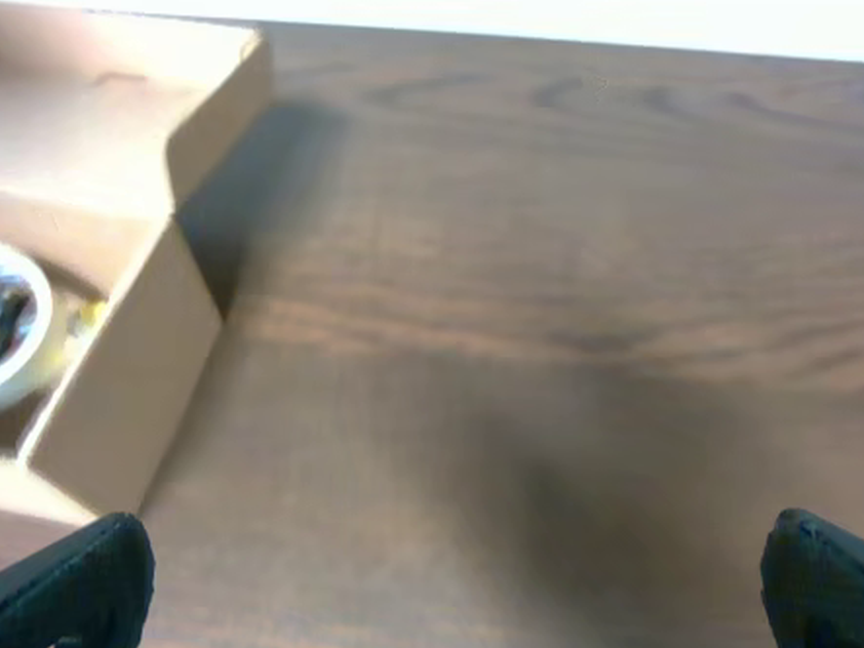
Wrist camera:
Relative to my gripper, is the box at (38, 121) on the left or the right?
Left
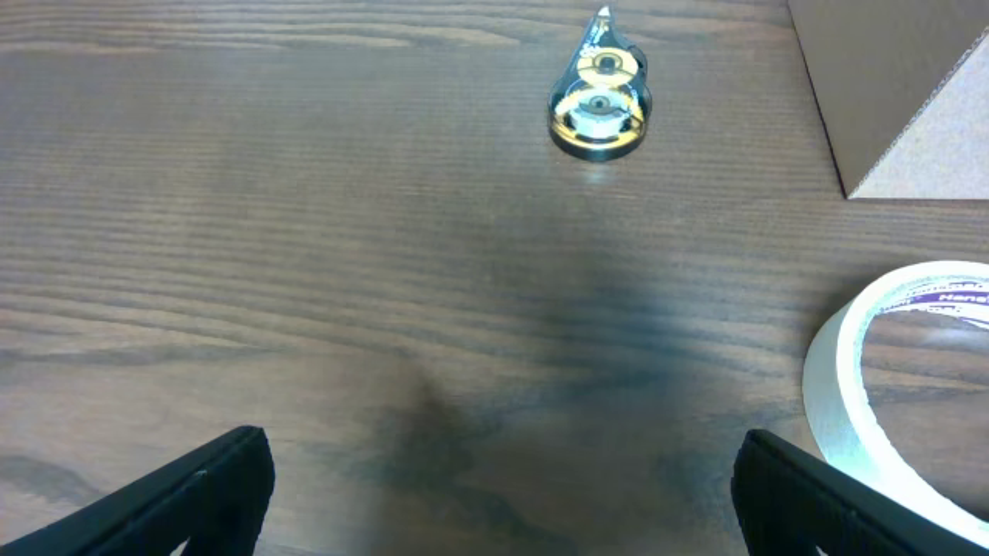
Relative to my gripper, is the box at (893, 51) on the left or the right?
Right
